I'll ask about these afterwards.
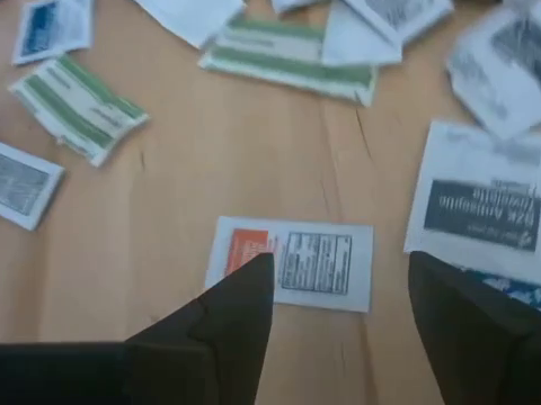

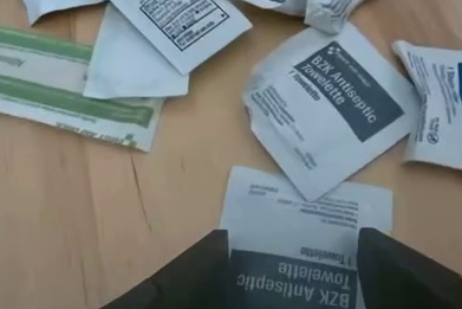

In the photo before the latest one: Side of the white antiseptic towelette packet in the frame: right.
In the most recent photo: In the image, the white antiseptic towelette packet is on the right.
